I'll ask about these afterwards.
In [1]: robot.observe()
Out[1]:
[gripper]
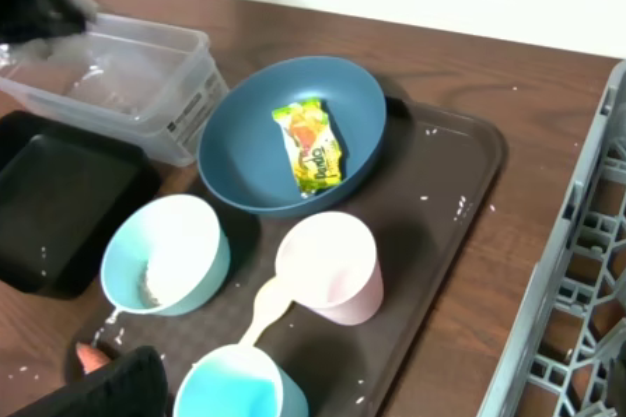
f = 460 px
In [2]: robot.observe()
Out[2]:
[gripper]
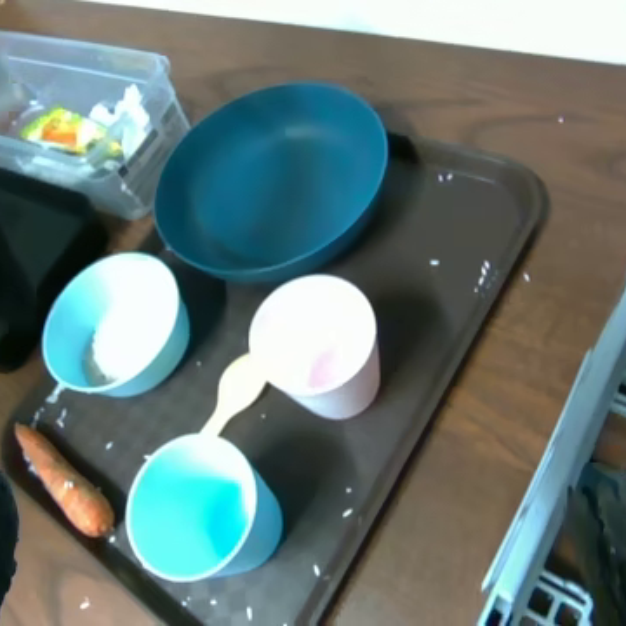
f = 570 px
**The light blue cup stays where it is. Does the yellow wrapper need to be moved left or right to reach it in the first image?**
left

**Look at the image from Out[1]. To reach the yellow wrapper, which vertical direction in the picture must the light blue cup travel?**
up

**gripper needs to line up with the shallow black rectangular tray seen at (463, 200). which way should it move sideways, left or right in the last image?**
right

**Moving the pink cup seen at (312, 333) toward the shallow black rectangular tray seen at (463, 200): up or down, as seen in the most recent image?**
up

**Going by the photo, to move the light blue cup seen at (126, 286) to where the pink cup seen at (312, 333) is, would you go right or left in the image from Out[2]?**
right

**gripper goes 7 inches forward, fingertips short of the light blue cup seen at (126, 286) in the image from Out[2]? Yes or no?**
yes

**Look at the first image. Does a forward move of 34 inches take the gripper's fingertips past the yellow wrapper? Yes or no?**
yes

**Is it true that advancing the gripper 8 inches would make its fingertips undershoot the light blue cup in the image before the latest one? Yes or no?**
yes

